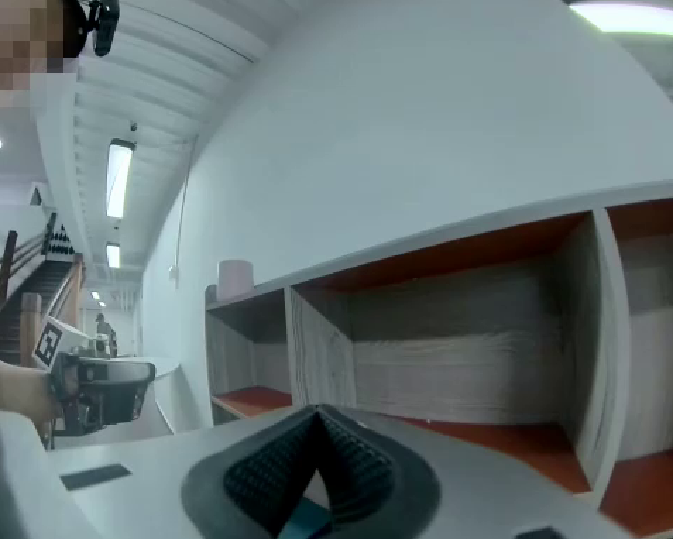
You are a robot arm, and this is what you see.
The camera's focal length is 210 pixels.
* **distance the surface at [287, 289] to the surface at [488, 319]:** 0.261 m
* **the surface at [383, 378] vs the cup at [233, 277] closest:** the surface at [383, 378]
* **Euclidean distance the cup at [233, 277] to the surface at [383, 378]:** 0.359 m
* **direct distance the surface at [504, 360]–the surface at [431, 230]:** 0.201 m
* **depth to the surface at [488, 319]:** 0.235 m
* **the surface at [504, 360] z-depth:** 0.212 m
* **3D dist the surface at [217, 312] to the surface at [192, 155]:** 1.745 m
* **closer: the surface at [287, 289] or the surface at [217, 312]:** the surface at [287, 289]
